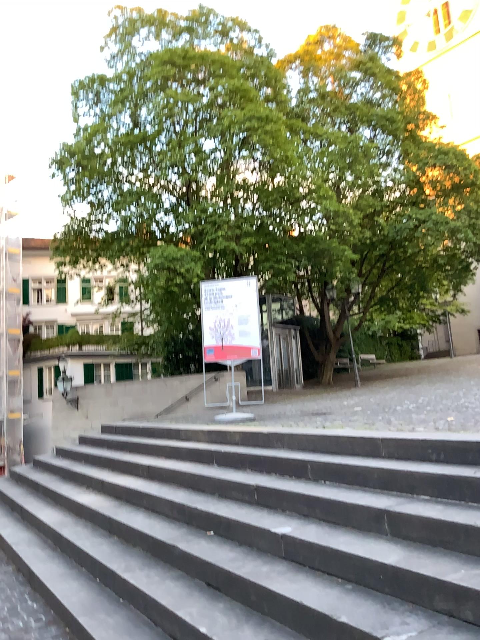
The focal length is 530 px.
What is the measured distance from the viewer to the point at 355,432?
4.15 meters

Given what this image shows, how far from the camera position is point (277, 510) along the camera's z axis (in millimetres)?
3621

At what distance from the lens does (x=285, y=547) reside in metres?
3.06

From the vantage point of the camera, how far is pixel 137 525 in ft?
13.6

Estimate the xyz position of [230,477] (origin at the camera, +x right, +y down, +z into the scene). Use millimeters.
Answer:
(-73, 1349, 4359)

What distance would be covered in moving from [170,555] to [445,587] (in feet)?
6.53

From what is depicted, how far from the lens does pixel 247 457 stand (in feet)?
15.4

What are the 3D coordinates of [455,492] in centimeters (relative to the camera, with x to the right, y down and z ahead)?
(117, 97, 287)

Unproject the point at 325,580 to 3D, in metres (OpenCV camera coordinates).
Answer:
(0.43, 1.33, 2.65)

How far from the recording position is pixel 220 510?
3.79 metres

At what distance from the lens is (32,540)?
4.80 m

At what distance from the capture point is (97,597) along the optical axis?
11.5ft

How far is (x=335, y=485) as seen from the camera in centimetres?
348

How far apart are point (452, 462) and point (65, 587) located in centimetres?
276
